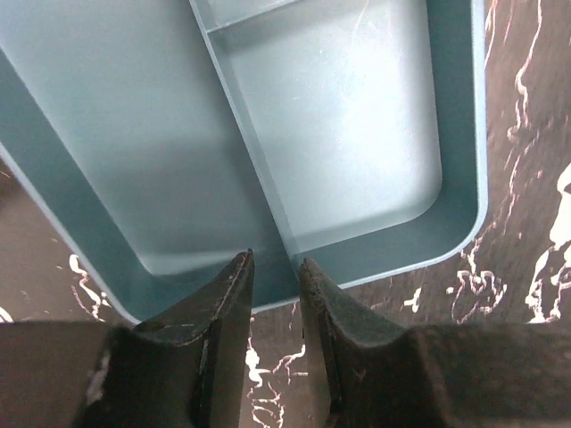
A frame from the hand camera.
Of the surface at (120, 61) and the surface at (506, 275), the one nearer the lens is the surface at (120, 61).
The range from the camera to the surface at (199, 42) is 12.0 cm.
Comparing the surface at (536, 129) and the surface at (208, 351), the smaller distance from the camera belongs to the surface at (208, 351).
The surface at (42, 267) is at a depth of 16.9 cm.
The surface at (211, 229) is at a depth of 15.5 cm.
